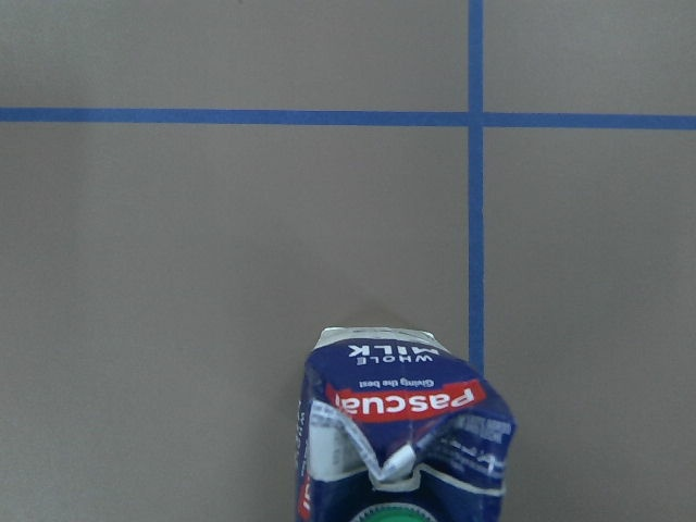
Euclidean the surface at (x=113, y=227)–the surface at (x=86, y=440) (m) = 0.144
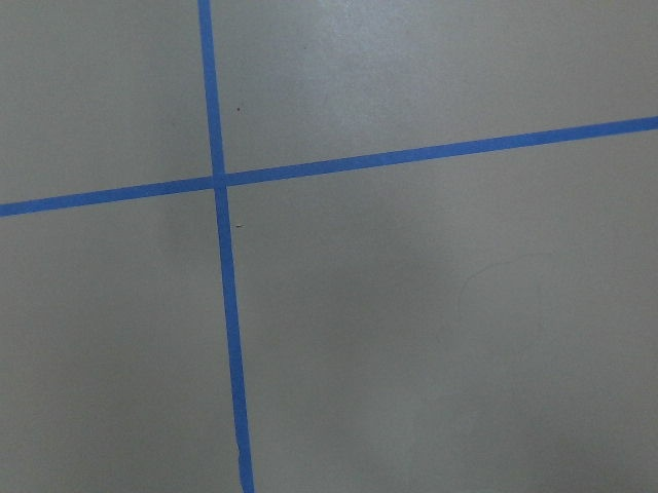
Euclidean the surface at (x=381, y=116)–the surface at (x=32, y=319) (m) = 0.322
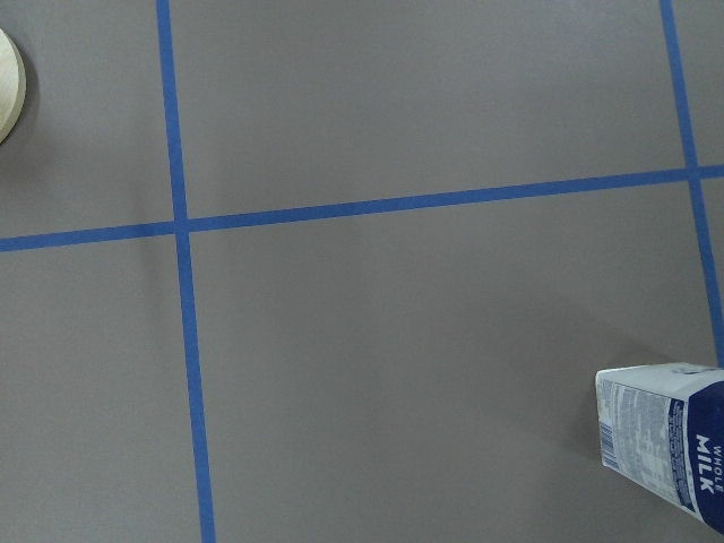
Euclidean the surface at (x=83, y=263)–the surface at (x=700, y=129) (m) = 0.492
